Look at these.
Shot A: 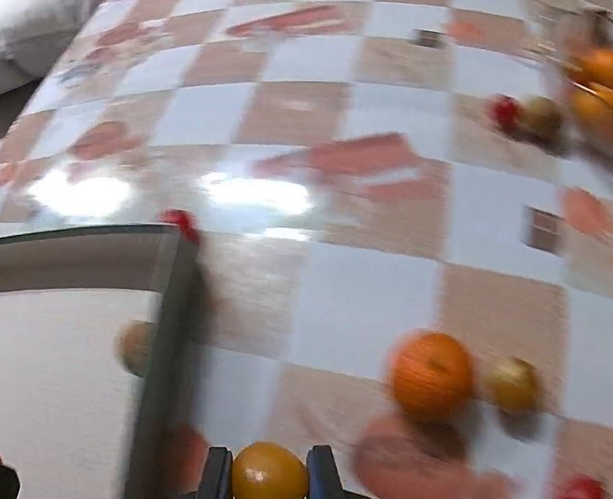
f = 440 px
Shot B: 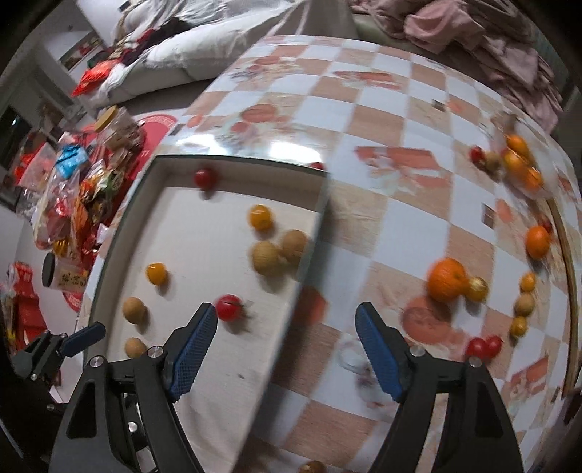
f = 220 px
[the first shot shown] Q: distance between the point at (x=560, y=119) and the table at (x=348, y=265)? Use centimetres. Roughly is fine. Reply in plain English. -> Looks like 16 cm.
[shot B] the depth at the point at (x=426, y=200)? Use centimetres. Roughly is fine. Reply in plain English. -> I'd estimate 18 cm.
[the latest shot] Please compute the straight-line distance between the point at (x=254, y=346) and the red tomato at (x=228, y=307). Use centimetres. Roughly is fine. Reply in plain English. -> Close to 4 cm.
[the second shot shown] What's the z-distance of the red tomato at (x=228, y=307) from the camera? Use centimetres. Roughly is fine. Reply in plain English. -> Maybe 16 cm.
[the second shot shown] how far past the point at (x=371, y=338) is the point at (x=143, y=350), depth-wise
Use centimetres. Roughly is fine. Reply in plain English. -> Roughly 8 cm farther from the camera.
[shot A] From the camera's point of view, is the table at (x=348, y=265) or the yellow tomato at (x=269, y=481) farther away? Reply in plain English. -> It would be the table.
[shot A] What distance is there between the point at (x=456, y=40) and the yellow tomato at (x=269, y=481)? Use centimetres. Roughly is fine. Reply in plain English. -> I get 32 cm.
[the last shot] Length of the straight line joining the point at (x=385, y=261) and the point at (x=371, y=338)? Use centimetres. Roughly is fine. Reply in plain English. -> Looks like 10 cm.
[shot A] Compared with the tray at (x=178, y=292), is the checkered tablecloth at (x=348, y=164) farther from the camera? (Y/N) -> Y
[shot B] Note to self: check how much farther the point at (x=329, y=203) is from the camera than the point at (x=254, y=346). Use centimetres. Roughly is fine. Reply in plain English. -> 3 cm behind.
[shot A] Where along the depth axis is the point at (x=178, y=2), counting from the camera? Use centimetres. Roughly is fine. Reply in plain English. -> It's about 40 cm away.
